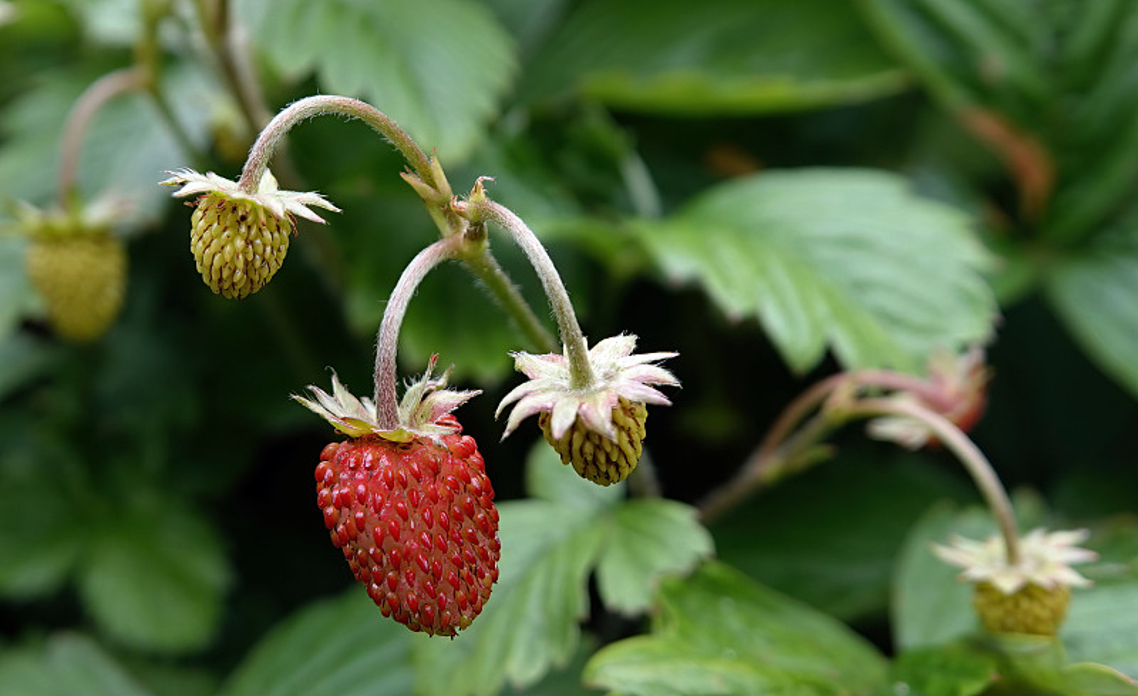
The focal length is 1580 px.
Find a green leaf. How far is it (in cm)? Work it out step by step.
Pixel: (834, 264)
Endpoints: (640, 224), (993, 301)
Size in pixels = sqrt((993 - 640)^2 + (301 - 224)^2) = 361 px
Actual size: about 3.6 cm
Depth = focal length * actual size / size in pixels = 1580 * 3.6 / 361 = 15.8 cm
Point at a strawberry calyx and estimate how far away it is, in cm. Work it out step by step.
Pixel: (411, 409)
Endpoints: (293, 399), (480, 393)
Size in pixels = sqrt((480 - 293)^2 + (399 - 393)^2) = 187 px
Actual size: about 1.3 cm
Depth = focal length * actual size / size in pixels = 1580 * 1.3 / 187 = 11.0 cm
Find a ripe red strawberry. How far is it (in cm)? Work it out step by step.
Pixel: (411, 505)
Endpoints: (334, 377), (457, 631)
Size in pixels = sqrt((457 - 334)^2 + (631 - 377)^2) = 282 px
Actual size: about 1.9 cm
Depth = focal length * actual size / size in pixels = 1580 * 1.9 / 282 = 10.6 cm
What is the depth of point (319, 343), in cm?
17.9
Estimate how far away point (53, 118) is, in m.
0.176
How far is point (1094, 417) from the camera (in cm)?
18.4
